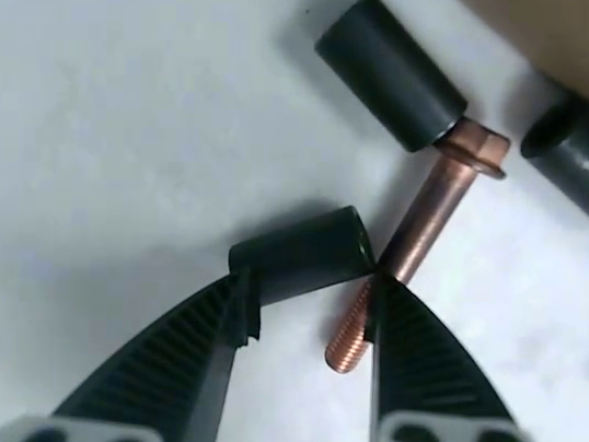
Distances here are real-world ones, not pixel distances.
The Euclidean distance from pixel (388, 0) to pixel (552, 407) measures 12.1 centimetres.
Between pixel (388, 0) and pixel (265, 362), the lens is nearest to pixel (388, 0).
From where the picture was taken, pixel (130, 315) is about 15.3 centimetres away.
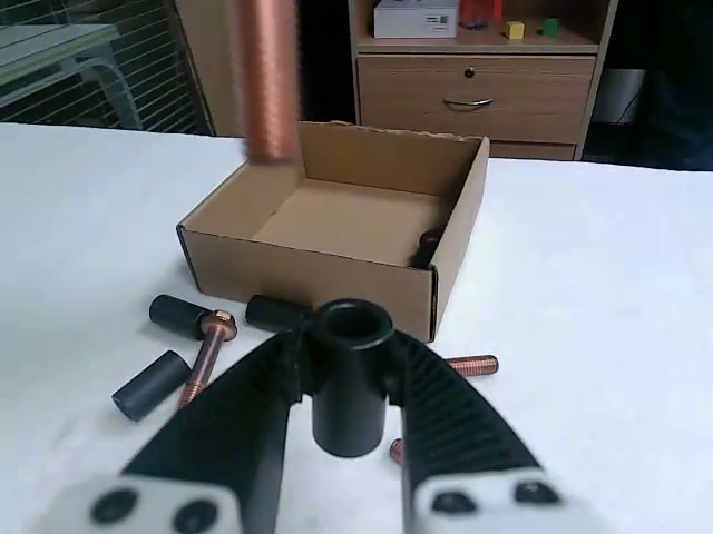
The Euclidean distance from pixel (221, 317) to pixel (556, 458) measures 18.9 centimetres.
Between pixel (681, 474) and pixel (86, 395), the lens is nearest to pixel (681, 474).
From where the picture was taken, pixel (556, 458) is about 23.1 centimetres away.
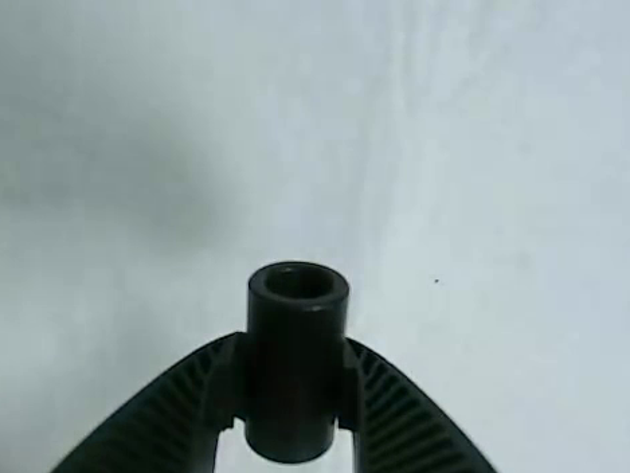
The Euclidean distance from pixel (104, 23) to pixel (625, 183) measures 14.6 centimetres.
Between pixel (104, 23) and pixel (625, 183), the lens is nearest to pixel (104, 23).
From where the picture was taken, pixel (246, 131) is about 16.0 centimetres away.
